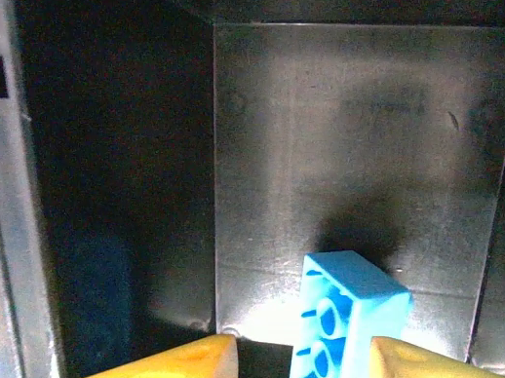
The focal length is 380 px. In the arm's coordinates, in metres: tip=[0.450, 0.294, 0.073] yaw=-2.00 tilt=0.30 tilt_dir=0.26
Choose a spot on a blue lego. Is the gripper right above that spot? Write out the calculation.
Blue lego: pixel (343, 316)
Going straight down, the gripper lands at: (319, 303)
Offset right in the image ≈ 0.008 m
Offset up in the image ≈ 0.000 m
Image right, in the arm's axes = (cos(yaw), sin(yaw)) = (cos(-2.00), sin(-2.00)) = (-0.416, -0.909)
Image up, in the arm's axes = (-sin(yaw), cos(yaw)) = (0.909, -0.416)
Move = offset right × image right + offset up × image up = 0.008 × (-0.416, -0.909) + 0.000 × (0.909, -0.416) = (-0.003, -0.007) m
New position = tip + move = (0.450, 0.294) + (-0.003, -0.007) = (0.447, 0.287) m
Length of the move = √((-0.003)² + (-0.007)²) = 0.008 m
Lined up (within 0.02 m)? 0.008 < 0.02, so yes
